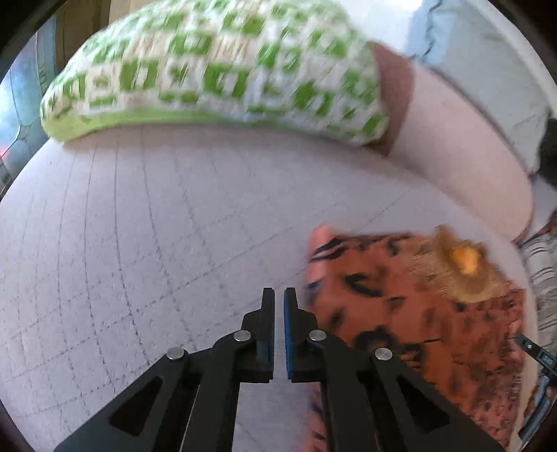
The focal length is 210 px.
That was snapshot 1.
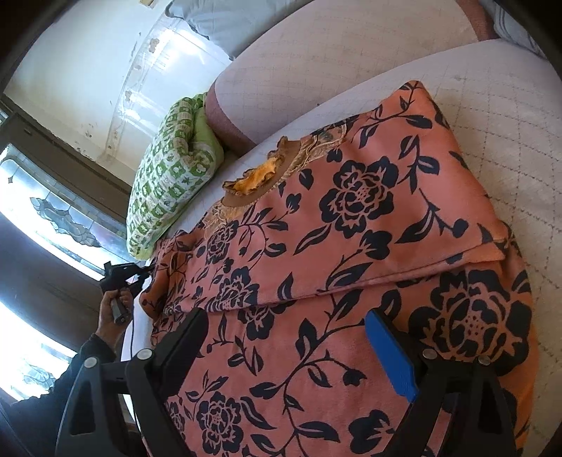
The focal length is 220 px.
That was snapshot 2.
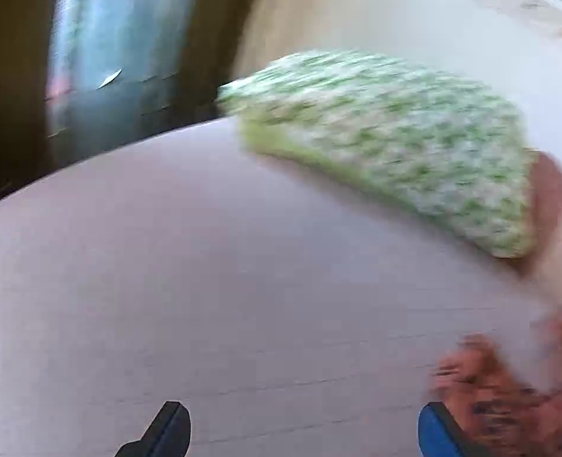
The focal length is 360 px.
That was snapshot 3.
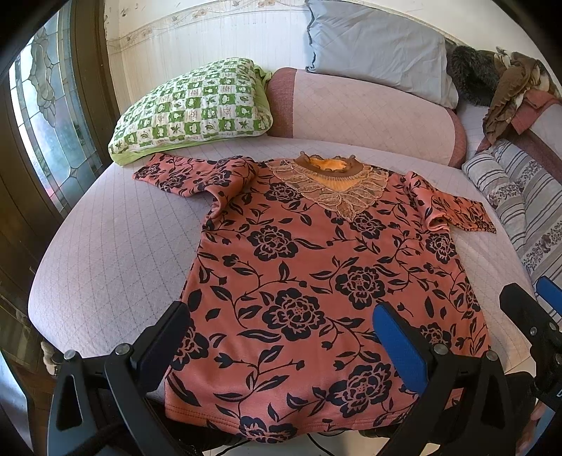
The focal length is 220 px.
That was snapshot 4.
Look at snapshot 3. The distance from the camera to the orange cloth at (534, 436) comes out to 24.6 centimetres.
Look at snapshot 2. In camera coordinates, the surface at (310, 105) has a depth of 38.5 centimetres.
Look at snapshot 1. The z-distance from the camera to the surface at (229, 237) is 17.4 centimetres.
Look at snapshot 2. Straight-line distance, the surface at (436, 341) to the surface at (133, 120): 130.9 centimetres.
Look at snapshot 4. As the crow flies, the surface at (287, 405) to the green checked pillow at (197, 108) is 67.9 centimetres.
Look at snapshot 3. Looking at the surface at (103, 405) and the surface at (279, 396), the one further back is the surface at (279, 396).
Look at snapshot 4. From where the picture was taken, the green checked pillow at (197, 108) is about 49.9 centimetres away.
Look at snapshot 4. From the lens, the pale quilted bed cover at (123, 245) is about 32.9 centimetres away.
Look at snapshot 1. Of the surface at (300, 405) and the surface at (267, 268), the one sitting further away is the surface at (267, 268).
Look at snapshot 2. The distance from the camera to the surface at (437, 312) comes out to 9.2 centimetres.
